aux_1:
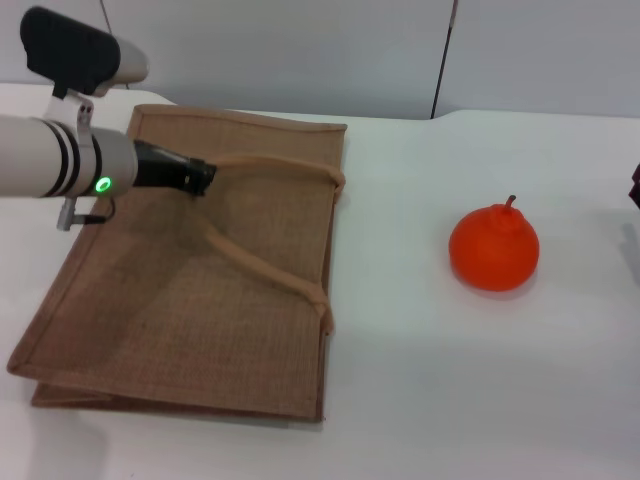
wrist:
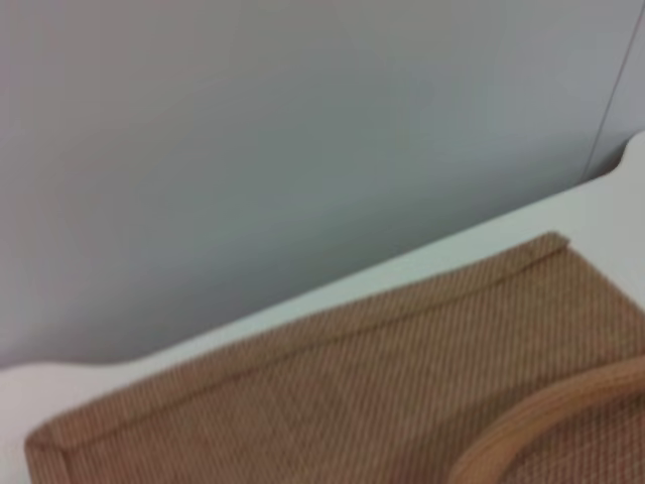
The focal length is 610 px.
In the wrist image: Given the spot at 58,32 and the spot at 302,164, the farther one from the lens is the spot at 302,164.
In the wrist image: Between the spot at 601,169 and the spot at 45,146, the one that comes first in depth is the spot at 45,146.
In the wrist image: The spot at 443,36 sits 29 cm from the camera.
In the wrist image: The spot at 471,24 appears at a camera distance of 30 cm.
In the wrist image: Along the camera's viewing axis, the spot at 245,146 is 28 cm out.
